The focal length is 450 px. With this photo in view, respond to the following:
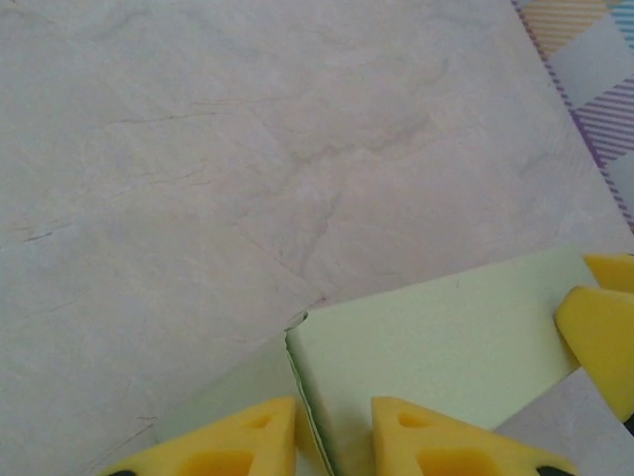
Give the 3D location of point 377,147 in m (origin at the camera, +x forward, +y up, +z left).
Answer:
(0.304, 0.060, -0.041)

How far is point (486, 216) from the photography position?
0.35 m

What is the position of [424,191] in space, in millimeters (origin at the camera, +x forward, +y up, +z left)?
(315, 32, -75)

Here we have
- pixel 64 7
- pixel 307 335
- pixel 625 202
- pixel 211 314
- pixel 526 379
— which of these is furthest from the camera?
pixel 625 202

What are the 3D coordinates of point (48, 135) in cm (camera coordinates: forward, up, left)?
(18.4, 4.1, 10.8)

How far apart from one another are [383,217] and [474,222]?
9.6 cm

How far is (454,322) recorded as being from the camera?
0.12 metres

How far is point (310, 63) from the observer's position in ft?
0.98

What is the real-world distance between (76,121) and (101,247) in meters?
0.06

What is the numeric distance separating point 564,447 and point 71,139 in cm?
33.8

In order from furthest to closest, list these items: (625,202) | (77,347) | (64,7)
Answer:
(625,202)
(64,7)
(77,347)

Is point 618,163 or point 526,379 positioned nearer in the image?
point 526,379

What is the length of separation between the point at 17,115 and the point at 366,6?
0.29m

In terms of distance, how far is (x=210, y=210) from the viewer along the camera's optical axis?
212 millimetres

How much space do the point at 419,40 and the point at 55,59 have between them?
0.30 metres

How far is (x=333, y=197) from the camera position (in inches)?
10.30

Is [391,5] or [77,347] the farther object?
[391,5]

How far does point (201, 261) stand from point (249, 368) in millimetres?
98

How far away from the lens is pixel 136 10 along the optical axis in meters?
0.23

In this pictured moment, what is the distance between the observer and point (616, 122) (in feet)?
1.90

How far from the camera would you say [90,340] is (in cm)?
16.2

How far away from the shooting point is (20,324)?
15.2 centimetres

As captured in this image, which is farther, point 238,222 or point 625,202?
point 625,202
